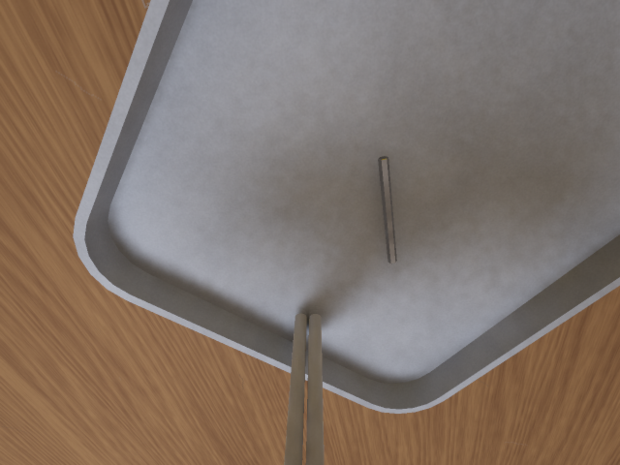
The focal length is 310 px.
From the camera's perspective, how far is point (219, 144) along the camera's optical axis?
0.102 m

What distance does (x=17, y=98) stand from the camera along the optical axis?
0.324ft

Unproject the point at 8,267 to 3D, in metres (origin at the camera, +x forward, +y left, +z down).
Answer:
(0.132, 0.128, 0.015)

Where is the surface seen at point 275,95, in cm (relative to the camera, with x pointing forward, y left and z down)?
(9.5, 1.0, -4.2)

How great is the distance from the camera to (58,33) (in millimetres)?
90

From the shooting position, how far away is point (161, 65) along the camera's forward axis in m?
0.088

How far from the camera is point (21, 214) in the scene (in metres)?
0.119

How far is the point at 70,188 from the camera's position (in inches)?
4.48

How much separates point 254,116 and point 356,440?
200 millimetres

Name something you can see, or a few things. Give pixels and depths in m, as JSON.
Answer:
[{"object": "tray", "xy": [292, 184], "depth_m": 0.109}]

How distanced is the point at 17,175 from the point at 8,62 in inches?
1.51

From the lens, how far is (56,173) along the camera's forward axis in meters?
0.111

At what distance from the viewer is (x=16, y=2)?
0.087 m
